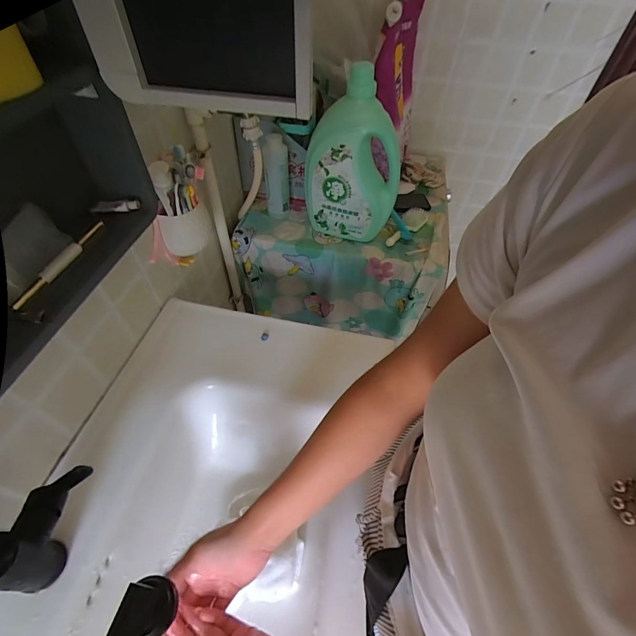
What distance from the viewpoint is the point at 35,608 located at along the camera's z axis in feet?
1.337

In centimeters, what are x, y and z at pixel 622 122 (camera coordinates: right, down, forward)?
(14.1, -9.1, 15.4)

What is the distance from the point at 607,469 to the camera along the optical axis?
13.2 centimetres

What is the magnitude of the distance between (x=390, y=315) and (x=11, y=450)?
2.723 feet

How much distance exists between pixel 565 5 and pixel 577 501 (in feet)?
4.036

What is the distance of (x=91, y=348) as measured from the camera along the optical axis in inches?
20.75

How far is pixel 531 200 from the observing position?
0.188m

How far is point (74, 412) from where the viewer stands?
1.695 ft

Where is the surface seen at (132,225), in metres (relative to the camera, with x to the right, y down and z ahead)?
(-0.254, -0.127, 0.464)

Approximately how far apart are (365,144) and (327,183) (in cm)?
12.5

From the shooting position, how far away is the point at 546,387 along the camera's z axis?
15.9 cm

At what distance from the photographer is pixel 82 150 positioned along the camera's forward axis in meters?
0.422

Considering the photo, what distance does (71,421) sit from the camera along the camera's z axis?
20.22 inches

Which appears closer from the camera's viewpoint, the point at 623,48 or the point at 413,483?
the point at 413,483

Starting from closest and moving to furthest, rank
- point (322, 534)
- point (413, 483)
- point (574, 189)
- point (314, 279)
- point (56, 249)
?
point (574, 189) → point (413, 483) → point (56, 249) → point (322, 534) → point (314, 279)

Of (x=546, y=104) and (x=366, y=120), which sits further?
(x=546, y=104)

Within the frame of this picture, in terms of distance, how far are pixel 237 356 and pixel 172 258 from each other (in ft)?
0.828

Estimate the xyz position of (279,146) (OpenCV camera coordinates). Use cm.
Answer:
(-9.4, -41.8, 82.0)

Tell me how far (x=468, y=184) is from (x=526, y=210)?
3.956 feet

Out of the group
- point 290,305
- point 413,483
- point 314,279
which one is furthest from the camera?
point 290,305

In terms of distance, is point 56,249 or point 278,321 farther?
point 278,321

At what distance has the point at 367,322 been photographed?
1.033 m

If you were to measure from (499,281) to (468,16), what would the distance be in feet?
3.688
